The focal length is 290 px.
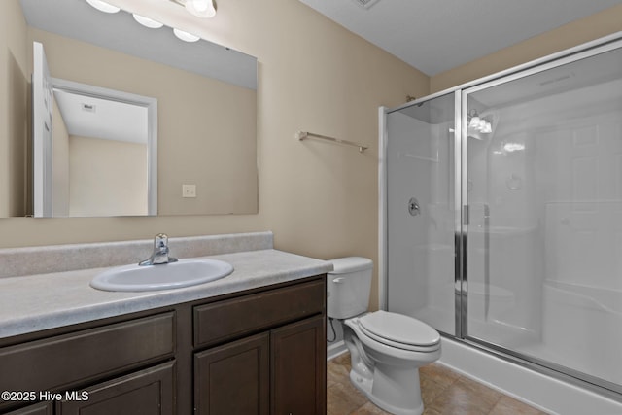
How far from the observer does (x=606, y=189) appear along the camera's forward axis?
1655 millimetres

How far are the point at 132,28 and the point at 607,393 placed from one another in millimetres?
2877

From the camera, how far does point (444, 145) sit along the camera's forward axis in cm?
221

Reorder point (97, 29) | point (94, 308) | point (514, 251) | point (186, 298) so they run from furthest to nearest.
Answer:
1. point (514, 251)
2. point (97, 29)
3. point (186, 298)
4. point (94, 308)

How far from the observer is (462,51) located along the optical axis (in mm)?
2389

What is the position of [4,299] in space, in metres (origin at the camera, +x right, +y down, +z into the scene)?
(-0.83, 0.25, 0.79)

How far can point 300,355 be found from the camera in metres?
1.16

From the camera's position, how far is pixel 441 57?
248 centimetres

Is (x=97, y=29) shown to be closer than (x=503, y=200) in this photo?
Yes

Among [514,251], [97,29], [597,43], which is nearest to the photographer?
[97,29]

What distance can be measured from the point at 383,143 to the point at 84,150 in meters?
1.95

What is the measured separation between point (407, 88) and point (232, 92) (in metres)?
1.70

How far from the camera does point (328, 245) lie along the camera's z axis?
2023mm

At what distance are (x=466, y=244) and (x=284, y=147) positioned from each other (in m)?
1.42

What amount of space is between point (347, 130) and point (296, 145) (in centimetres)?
50

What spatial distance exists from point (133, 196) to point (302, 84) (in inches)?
47.2

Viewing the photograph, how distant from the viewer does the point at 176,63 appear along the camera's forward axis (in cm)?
141

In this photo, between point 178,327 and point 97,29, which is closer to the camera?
point 178,327

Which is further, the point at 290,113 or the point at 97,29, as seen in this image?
the point at 290,113

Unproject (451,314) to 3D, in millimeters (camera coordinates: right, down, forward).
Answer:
(1028, 783, 2152)

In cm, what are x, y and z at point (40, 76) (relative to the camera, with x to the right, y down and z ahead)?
(-102, -49, 111)

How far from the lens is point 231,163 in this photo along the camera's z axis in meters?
1.58

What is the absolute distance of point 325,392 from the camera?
49.4 inches
